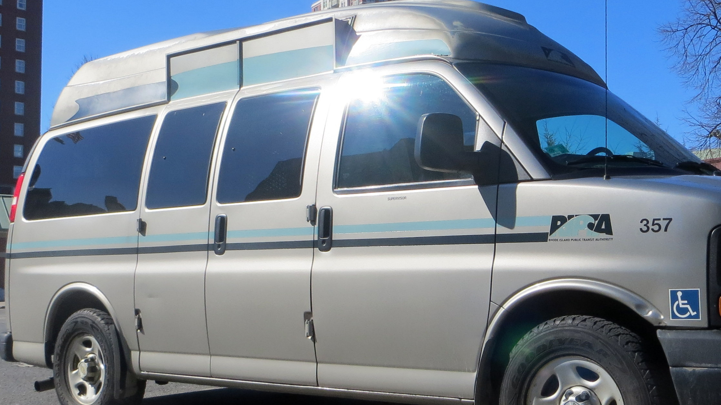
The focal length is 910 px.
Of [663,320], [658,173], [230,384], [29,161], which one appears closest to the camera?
[663,320]

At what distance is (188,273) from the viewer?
5.78m

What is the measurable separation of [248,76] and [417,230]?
6.25ft

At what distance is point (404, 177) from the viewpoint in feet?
15.5

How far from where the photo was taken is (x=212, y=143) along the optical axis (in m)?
5.89

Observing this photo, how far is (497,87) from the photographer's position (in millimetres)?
4695

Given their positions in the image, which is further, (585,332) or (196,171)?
(196,171)

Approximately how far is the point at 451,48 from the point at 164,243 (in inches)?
92.5

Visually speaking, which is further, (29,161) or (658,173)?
(29,161)

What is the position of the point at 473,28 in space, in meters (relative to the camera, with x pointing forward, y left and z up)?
(5.06, -0.63, 0.96)

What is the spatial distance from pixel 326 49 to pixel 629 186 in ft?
7.25

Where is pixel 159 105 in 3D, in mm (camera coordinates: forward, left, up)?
(6508, 1380, 668)

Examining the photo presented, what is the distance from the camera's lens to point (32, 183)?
7428 millimetres

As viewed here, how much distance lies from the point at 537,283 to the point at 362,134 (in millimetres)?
1403

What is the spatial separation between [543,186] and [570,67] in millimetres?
1510

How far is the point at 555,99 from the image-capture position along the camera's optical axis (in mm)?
4848

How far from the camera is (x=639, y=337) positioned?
3.81 meters

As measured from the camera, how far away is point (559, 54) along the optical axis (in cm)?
545

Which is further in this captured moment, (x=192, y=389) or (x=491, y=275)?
(x=192, y=389)

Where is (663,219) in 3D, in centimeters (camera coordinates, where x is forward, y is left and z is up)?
(375, -127, -7)

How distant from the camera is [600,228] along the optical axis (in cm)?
393

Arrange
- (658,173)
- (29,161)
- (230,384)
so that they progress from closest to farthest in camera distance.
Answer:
(658,173), (230,384), (29,161)

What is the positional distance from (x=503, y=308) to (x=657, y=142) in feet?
4.83
